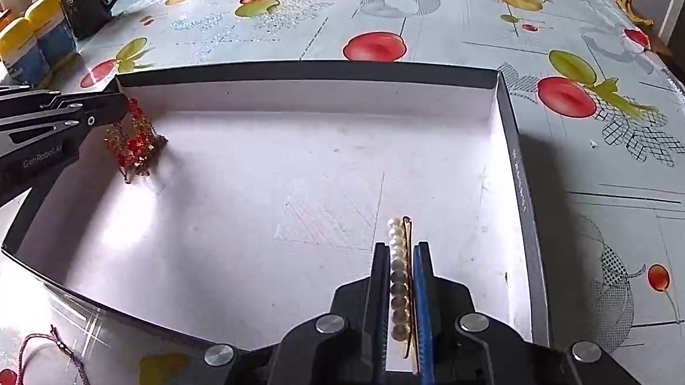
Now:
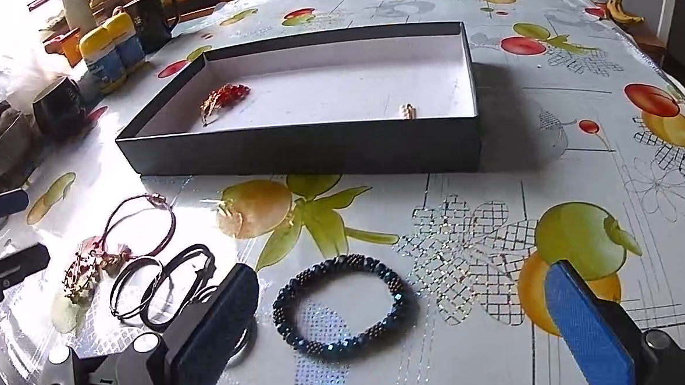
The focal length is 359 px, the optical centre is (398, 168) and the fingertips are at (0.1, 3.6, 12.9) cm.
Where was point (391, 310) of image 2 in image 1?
out of view
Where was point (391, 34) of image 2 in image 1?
[392, 76]
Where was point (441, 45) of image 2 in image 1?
[460, 97]
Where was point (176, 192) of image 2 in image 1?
[84, 339]
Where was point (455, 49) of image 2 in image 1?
[480, 107]
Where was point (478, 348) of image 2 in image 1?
out of view
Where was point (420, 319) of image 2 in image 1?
out of view
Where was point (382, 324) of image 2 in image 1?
out of view
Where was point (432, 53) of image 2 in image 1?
[445, 108]
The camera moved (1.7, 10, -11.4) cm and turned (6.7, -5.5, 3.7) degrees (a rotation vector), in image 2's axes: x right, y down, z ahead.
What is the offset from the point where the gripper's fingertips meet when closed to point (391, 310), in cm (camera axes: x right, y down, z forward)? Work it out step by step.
Same point in image 1: out of view, so can't triangulate
Estimated depth ≈ 15.8 cm
Right of the camera ≈ -0.3 cm
Down from the camera ≈ 6.6 cm
Offset = (right, down, depth) - fingertips = (-0.3, 6.6, 15.8) - (0.1, 3.6, 12.9) = (-0.4, 3.0, 2.9) cm
Between the fingers? no
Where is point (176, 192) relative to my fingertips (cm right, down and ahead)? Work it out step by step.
Same point in image 1: (84, 339)
Lens distortion: too large to triangulate
Estimated depth ≈ 24.0 cm
Right of the camera ≈ -17.2 cm
Down from the camera ≈ 1.8 cm
Offset = (right, down, depth) - fingertips = (-17.2, 1.8, 24.0) - (0.1, 3.6, 12.9) = (-17.3, -1.8, 11.1) cm
Between the fingers? no
